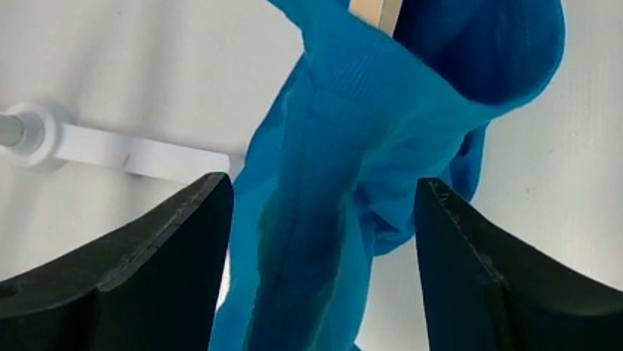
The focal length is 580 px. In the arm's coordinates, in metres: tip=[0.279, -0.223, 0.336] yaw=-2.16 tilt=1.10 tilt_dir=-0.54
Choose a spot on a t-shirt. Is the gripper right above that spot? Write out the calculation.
T-shirt: pixel (347, 129)
Spot straight below the gripper: (318, 188)
Error right in the picture ≈ 0.009 m
Error up in the picture ≈ 0.012 m
Picture right, in the arm's axes = (cos(yaw), sin(yaw)) = (cos(-2.16), sin(-2.16)) = (-0.556, -0.831)
Picture up, in the arm's axes = (-sin(yaw), cos(yaw)) = (0.831, -0.556)
Move = error right * picture right + error up * picture up = 0.009 * (-0.556, -0.831) + 0.012 * (0.831, -0.556) = (0.005, -0.014) m
Goal = tip + move = (0.279, -0.223) + (0.005, -0.014) = (0.284, -0.237) m
Length of the move = sqrt(0.005^2 + (-0.014)^2) = 0.015 m
Lined up (within 0.02 m)? 0.015 < 0.02, so yes
